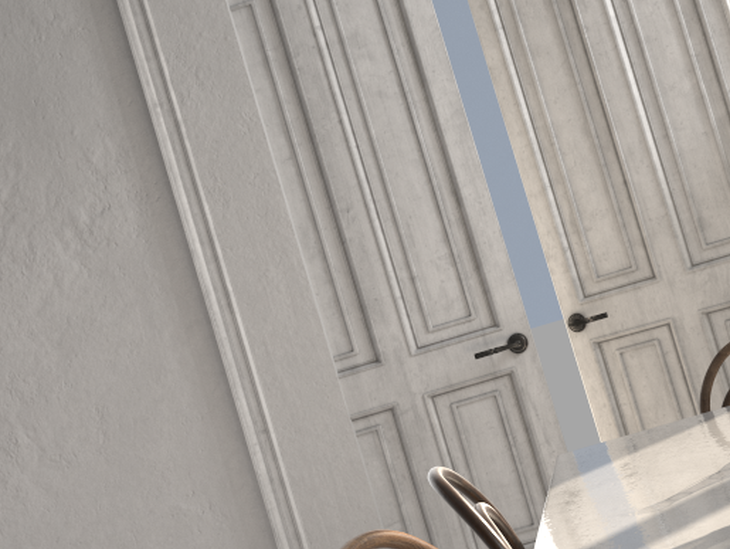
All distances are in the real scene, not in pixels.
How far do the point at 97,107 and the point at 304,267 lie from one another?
1.07 metres

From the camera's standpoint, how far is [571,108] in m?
5.15

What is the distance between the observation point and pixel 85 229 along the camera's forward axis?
17.1ft

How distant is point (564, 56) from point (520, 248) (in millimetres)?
41416

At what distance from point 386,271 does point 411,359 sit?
36cm

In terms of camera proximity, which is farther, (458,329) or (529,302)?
(529,302)

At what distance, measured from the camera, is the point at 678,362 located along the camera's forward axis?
501 cm

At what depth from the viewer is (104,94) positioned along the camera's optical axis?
518cm

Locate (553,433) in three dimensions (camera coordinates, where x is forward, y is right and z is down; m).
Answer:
(4.87, 0.74, 0.62)

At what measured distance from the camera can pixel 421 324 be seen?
4983mm

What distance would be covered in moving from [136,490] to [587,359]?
1.91m

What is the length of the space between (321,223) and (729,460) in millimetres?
3095

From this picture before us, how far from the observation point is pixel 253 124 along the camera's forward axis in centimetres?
507

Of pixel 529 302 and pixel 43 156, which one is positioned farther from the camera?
pixel 529 302

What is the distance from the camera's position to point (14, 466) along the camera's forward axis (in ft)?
17.2

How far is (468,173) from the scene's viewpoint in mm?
4928

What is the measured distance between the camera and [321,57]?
504cm

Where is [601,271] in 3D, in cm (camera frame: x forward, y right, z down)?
(515, 98, -1)

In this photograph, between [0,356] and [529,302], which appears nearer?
[0,356]

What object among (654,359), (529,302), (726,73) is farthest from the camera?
(529,302)

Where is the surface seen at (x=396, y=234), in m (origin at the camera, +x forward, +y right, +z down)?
(5.00, 0.13, -0.16)

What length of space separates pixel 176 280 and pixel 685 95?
216cm

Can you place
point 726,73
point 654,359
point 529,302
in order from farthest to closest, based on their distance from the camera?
1. point 529,302
2. point 654,359
3. point 726,73
